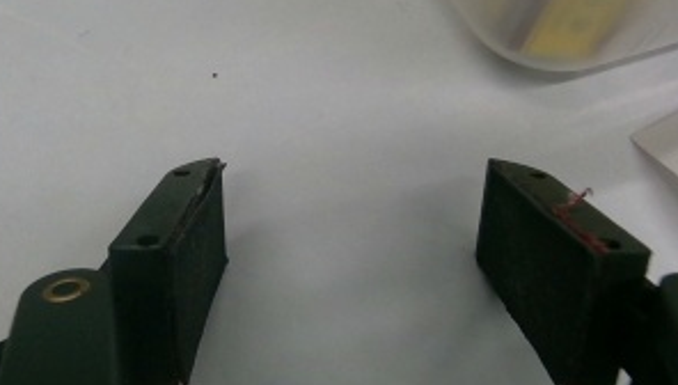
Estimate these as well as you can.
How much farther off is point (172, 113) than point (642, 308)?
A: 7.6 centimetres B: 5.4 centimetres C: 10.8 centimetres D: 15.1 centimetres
B
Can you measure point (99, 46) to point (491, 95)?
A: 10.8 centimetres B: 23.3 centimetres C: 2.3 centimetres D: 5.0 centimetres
A
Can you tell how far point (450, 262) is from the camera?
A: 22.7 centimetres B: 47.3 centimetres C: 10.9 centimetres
C
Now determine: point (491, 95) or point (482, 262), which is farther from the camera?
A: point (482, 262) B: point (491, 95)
B
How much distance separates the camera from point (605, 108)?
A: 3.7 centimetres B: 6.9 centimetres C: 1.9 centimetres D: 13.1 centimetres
D
